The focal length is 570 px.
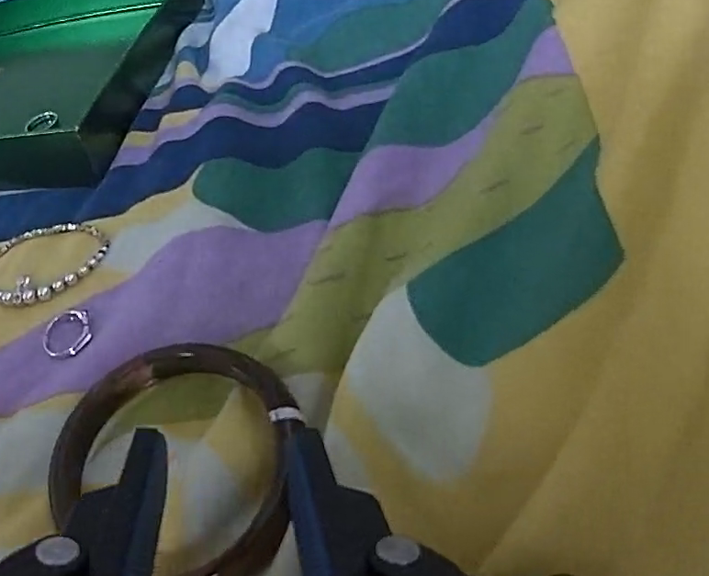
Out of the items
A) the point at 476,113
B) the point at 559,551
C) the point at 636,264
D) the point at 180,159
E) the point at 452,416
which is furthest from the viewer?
the point at 180,159

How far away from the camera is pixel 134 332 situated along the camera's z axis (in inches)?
6.91

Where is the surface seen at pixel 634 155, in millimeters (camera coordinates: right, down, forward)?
(64, -29, 113)

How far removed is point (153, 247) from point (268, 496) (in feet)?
0.360

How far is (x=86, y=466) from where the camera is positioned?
0.474ft

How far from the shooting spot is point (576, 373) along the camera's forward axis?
101 mm

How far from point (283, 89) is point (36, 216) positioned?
5.16 inches

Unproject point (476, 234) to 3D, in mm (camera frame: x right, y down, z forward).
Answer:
(32, -14, 146)

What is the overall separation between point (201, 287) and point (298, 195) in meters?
0.053

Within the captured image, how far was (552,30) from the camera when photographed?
165 mm

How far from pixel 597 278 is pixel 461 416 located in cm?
4.2

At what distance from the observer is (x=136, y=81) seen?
0.270 m

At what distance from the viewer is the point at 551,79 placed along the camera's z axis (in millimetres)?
154

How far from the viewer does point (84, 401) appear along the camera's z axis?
15.4cm

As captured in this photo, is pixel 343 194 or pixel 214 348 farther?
pixel 343 194

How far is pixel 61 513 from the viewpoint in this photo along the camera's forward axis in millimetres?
131

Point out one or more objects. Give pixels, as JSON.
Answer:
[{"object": "dark brown bangle", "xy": [171, 361]}]

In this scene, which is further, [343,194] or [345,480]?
[343,194]
